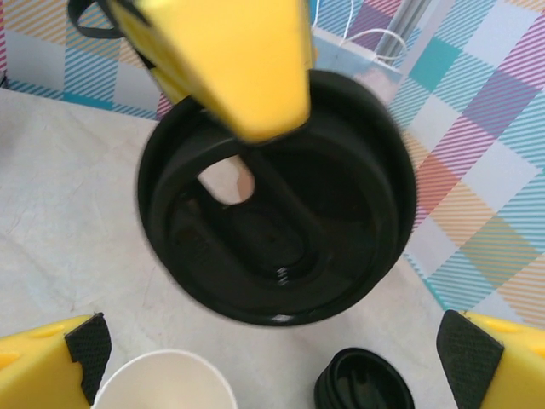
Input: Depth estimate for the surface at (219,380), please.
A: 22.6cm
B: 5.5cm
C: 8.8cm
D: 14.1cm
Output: A
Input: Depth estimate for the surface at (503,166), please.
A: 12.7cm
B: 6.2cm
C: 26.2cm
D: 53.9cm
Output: D
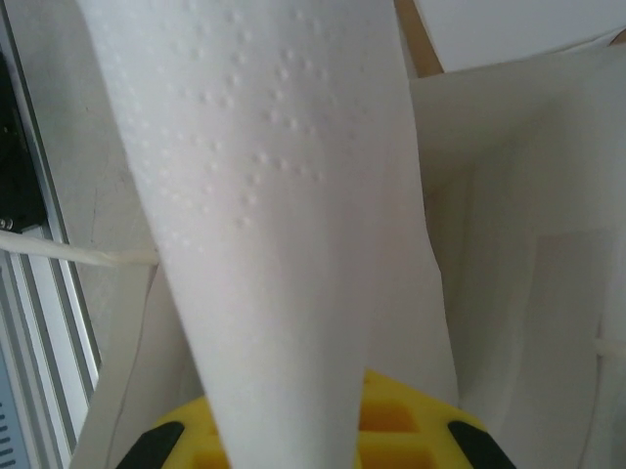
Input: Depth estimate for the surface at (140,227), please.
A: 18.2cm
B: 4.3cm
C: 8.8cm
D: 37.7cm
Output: D
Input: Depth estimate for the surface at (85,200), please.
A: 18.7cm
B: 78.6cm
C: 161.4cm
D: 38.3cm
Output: D
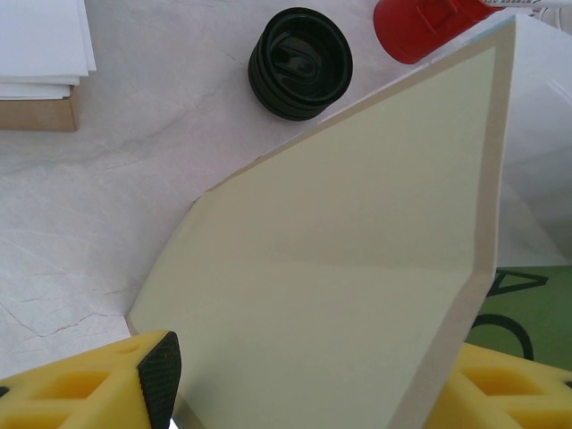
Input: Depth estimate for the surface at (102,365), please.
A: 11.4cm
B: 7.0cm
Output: B
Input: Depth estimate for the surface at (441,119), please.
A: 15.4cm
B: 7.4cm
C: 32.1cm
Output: B
